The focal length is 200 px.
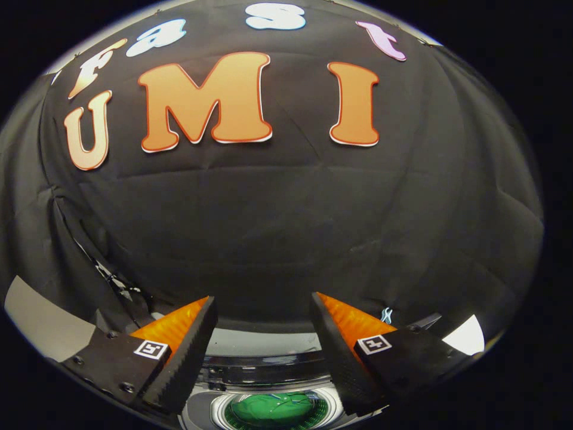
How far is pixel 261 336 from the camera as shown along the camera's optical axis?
97.5 centimetres

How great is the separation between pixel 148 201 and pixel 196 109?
36.7cm

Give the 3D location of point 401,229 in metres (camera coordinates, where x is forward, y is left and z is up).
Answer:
(0.644, -0.435, -0.057)

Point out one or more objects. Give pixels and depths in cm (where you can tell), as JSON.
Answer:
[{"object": "pale grey panel", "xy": [42, 319]}, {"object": "washing machine", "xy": [262, 343], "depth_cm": 93.5}]

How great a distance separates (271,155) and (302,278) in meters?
0.524

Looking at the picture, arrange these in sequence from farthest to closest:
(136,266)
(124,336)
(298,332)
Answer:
(298,332), (136,266), (124,336)

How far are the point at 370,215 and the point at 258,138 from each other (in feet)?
1.442

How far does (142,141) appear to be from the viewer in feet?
1.375

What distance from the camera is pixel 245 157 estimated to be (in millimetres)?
489

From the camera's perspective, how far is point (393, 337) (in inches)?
2.65

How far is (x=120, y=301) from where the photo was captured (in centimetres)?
71.7

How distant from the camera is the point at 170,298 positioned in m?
0.854

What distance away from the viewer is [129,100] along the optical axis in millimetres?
340

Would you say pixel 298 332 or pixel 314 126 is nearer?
pixel 314 126

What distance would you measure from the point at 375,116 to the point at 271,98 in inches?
11.76

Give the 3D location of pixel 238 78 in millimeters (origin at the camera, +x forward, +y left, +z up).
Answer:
(376, 107, 409)

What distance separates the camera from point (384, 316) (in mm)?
940

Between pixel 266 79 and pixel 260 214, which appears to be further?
pixel 260 214
